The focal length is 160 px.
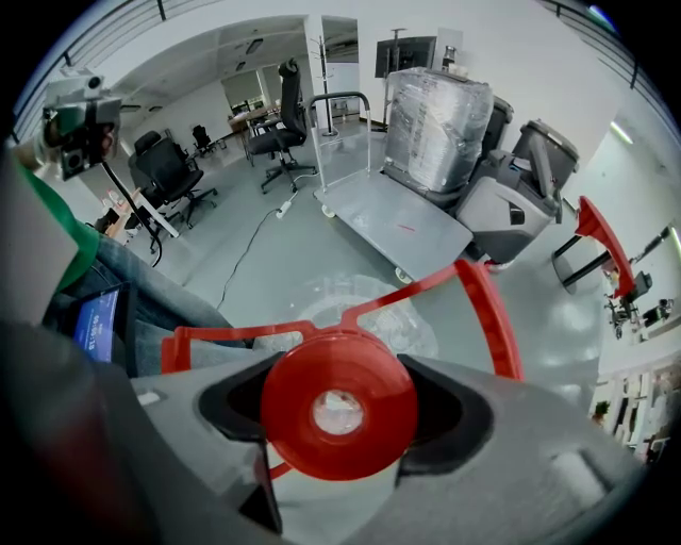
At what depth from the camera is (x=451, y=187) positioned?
102.2cm

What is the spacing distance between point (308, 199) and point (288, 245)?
21.91 inches

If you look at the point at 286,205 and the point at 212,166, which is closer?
the point at 286,205

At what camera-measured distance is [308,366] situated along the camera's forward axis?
0.255ft

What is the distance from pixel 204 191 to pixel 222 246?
1560 millimetres

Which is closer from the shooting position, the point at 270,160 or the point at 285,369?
the point at 285,369

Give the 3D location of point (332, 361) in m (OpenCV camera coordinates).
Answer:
(-0.004, 0.045, 0.077)

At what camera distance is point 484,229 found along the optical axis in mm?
826

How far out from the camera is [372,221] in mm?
990

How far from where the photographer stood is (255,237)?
4.130 ft

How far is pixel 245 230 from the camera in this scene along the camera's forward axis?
1.316 meters

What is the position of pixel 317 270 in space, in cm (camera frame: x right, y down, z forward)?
(-14.8, -2.0, 106.3)

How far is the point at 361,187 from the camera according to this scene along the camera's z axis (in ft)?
3.867

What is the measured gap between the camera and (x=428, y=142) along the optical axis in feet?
2.736

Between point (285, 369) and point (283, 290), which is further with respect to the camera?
point (283, 290)

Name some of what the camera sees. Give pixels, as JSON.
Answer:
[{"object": "thin red handle", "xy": [496, 318]}]

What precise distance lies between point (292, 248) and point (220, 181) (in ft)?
6.685

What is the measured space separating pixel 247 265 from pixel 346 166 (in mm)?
1115
